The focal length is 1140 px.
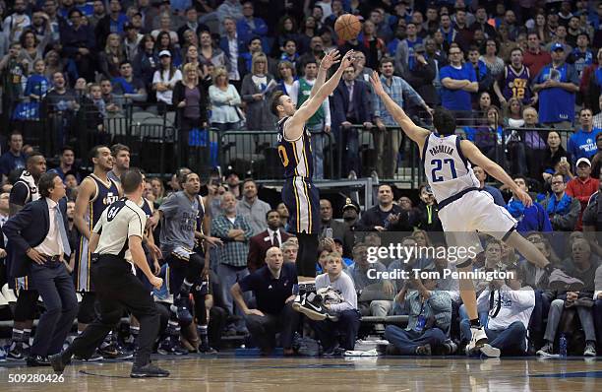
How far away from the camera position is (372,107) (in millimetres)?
19844

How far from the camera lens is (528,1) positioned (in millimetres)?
26484

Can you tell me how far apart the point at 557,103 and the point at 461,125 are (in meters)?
1.92

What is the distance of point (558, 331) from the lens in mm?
14898

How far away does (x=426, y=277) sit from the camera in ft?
51.6

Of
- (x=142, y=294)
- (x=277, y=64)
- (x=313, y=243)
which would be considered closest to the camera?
(x=142, y=294)

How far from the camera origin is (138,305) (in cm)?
1144

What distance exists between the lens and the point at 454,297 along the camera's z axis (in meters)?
15.4

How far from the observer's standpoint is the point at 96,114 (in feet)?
64.8

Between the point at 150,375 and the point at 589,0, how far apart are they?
59.3 feet

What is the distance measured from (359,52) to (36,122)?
5805 mm

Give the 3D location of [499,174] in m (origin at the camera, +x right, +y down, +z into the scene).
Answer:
(2.14, -0.23, 12.33)

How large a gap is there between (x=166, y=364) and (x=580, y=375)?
188 inches

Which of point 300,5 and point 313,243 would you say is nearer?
point 313,243

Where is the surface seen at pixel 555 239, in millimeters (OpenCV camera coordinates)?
(3512, 605, 15781)

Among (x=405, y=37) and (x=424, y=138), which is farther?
(x=405, y=37)

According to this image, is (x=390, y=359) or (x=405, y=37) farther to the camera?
(x=405, y=37)

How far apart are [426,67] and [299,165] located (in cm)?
815

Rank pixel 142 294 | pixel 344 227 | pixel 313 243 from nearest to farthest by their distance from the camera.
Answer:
pixel 142 294 < pixel 313 243 < pixel 344 227

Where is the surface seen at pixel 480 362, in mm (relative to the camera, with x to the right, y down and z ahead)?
(2075, 1927, 13203)

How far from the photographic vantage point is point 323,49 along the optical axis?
21.4m

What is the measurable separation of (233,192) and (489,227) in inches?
258

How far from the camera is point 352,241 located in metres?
17.3
